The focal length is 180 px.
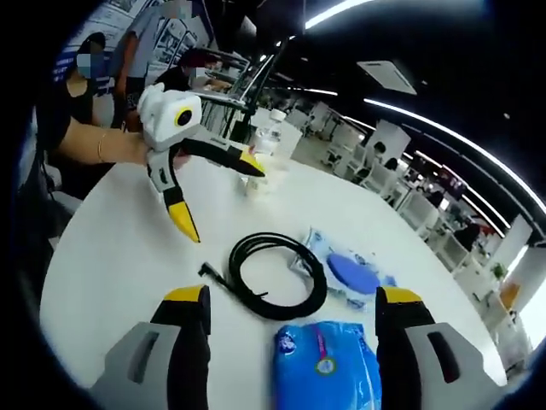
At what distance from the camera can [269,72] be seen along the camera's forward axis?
716 mm

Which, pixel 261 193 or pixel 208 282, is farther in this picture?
pixel 261 193

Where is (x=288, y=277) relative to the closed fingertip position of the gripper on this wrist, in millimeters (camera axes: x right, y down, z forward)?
(-13, 42, 115)

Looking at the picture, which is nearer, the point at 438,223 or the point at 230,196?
the point at 230,196

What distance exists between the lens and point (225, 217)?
0.288 m

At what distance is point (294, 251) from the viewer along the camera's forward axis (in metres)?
0.269

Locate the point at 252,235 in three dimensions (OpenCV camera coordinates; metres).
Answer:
(-0.051, 0.038, 0.246)

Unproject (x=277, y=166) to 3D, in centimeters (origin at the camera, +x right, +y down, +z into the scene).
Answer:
(-2.5, -8.8, 37.5)

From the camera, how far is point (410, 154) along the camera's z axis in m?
4.215

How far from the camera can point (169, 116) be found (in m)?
0.148

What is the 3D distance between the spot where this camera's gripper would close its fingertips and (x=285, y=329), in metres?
0.067

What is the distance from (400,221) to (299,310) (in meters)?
0.843

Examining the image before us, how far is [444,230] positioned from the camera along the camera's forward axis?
205.1cm

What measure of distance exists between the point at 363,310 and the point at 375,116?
5785mm

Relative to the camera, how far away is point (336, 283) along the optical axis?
25.1cm

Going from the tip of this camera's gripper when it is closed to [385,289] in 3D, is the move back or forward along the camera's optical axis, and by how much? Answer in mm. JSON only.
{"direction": "back", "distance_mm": 32}

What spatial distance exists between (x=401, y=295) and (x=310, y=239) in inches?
9.03

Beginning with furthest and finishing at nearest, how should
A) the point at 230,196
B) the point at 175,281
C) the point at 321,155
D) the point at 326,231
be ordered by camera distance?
the point at 321,155
the point at 326,231
the point at 230,196
the point at 175,281

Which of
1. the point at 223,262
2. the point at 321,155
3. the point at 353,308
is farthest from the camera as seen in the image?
the point at 321,155

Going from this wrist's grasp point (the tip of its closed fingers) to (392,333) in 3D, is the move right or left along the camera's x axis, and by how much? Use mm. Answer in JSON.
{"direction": "right", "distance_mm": 38}

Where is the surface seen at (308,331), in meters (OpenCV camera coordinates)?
(0.018, 0.118, 0.143)

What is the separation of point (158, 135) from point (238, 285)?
194 millimetres

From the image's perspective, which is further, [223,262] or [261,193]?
[261,193]

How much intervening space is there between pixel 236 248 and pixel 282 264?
76 mm

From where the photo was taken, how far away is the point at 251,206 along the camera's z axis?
1.141 feet

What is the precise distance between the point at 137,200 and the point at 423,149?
18.378ft

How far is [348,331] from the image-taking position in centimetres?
13.3
